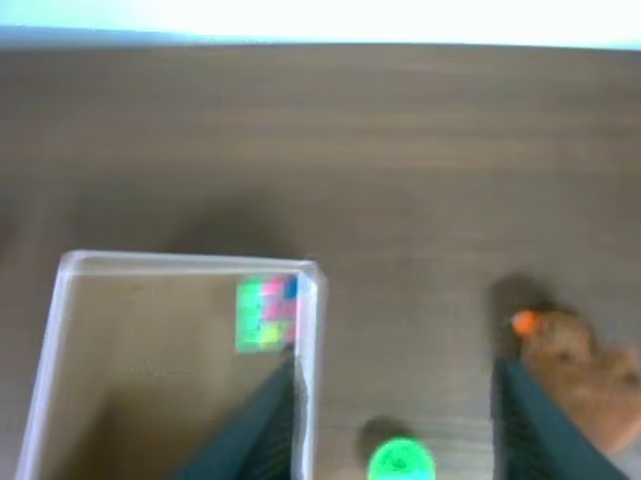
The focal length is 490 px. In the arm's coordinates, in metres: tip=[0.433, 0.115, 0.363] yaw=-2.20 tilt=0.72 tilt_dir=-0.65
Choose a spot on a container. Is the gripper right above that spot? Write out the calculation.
Container: at (155, 361)
Where the gripper would land: (377, 362)
Offset right in the picture ≈ -0.205 m
Offset up in the picture ≈ -0.002 m
Picture right, in the arm's axes = (cos(yaw), sin(yaw)) = (cos(-2.20), sin(-2.20)) = (-0.589, -0.808)
Picture up, in the arm's axes = (-sin(yaw), cos(yaw)) = (0.808, -0.589)
Move = offset right × picture right + offset up × picture up = -0.205 × (-0.589, -0.808) + (-0.002) × (0.808, -0.589) = (0.119, 0.167) m
Goal = tip + move = (0.433, 0.115) + (0.119, 0.167) = (0.552, 0.282) m
Distance to move = √(0.119² + 0.167²) = 0.205 m
Lined up (within 0.02 m)? 0.205 ≥ 0.02, so no
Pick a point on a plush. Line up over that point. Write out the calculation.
Plush: at (587, 373)
Where the gripper would land: (377, 362)
Offset right in the picture ≈ 0.166 m
Offset up in the picture ≈ -0.007 m
Picture right, in the arm's axes = (cos(yaw), sin(yaw)) = (cos(-2.20), sin(-2.20)) = (-0.589, -0.808)
Picture up, in the arm's axes = (-sin(yaw), cos(yaw)) = (0.808, -0.589)
Move = offset right × picture right + offset up × picture up = 0.166 × (-0.589, -0.808) + (-0.007) × (0.808, -0.589) = (-0.103, -0.130) m
Goal = tip + move = (0.433, 0.115) + (-0.103, -0.130) = (0.330, -0.015) m
Distance to move = √((-0.103)² + (-0.130)²) = 0.166 m
Lined up before moving (within 0.02 m)? 0.166 ≥ 0.02, so no
